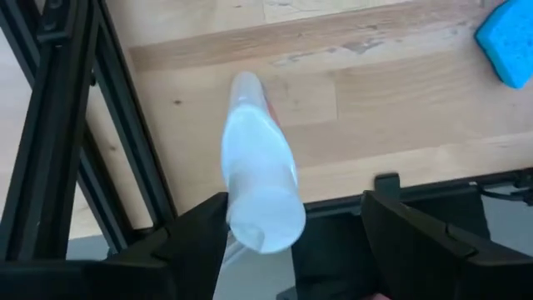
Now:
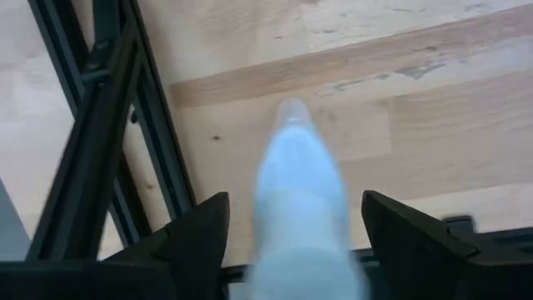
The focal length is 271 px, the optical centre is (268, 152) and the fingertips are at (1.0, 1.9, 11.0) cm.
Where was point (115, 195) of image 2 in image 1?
[81, 163]
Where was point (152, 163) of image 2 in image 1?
[115, 126]
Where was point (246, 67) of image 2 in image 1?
[206, 34]
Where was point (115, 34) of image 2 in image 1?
out of view
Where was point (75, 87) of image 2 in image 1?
[26, 48]
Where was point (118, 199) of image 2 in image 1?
[84, 167]
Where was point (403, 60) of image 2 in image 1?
[349, 36]
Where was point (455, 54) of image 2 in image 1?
[392, 34]
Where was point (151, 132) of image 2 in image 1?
[113, 95]
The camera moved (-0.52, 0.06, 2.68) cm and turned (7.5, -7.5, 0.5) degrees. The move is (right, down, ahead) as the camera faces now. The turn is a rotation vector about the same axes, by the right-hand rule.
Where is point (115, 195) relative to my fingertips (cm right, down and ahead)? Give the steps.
Match in image 1: (81, 163)
Lens distortion: small, but the shift is too small to rely on once the turn is undone
Depth ≈ 26.5 cm
Right of the camera ≈ -15.2 cm
Down from the camera ≈ 4.2 cm
From the fingertips = (right, down, depth) − fingertips = (-15.2, 4.2, 26.5) − (1.0, 1.9, 11.0) = (-16.2, 2.3, 15.5) cm
If I closed now, would that point be between the fingertips? no
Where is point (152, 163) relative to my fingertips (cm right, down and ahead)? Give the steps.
Match in image 1: (115, 126)
Lens distortion: small
Without the rotation = (115, 126) rotated by (-7.5, 7.5, -0.5) degrees = (159, 163)
Parallax in x = 159 − 152 = 7 px, too small to triangulate
Depth ≈ 24.9 cm
Right of the camera = (x − centre x) × depth ÷ focal length = (152 − 268) × 24.9 ÷ 271 = -10.7 cm
Down from the camera = (y − centre y) × depth ÷ focal length = (163 − 152) × 24.9 ÷ 271 = 1.0 cm
From the fingertips = (right, down, depth) − fingertips = (-10.7, 1.0, 24.9) − (1.0, 1.9, 11.0) = (-11.7, -0.9, 13.9) cm
If I closed now, would that point be between the fingertips? no
